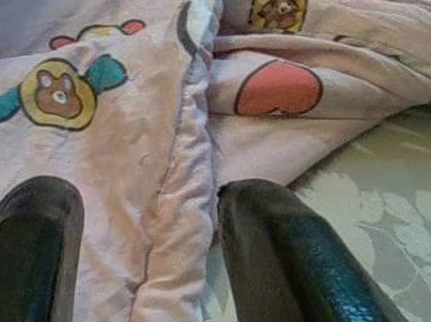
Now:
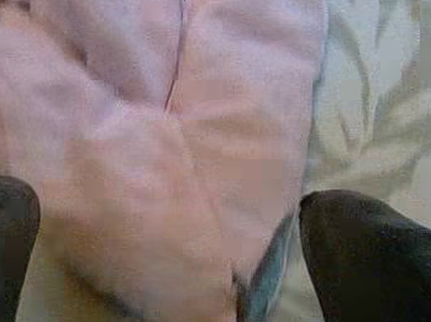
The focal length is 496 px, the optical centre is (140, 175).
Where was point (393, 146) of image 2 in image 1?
out of view
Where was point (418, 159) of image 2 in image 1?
out of view
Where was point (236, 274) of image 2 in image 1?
out of view
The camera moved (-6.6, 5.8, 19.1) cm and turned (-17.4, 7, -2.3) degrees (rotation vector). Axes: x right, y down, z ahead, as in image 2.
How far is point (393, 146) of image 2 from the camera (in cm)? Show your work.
Same point in image 1: out of view, so can't triangulate
Depth by eye ≈ 15.2 cm
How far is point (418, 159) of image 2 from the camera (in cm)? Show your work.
Same point in image 1: out of view, so can't triangulate
Depth by eye ≈ 15.1 cm
